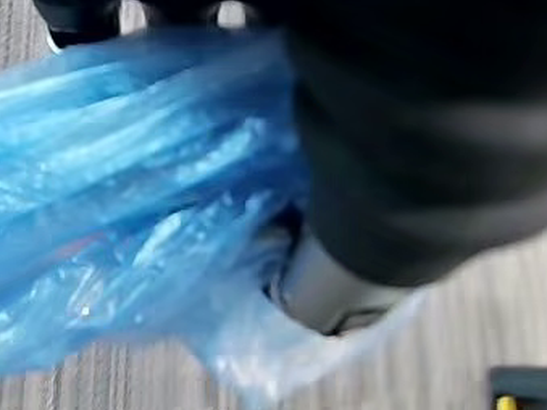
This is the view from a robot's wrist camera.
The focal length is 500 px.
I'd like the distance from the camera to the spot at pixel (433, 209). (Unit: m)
Around 0.086 m.
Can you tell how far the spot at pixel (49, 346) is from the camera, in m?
Around 0.137 m.
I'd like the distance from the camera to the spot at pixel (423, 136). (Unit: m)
Around 0.074 m.
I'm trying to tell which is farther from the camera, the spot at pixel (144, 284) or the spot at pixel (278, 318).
The spot at pixel (278, 318).
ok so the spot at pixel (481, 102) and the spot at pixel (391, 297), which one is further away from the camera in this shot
The spot at pixel (391, 297).
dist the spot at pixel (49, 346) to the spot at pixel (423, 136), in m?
Around 0.116 m.
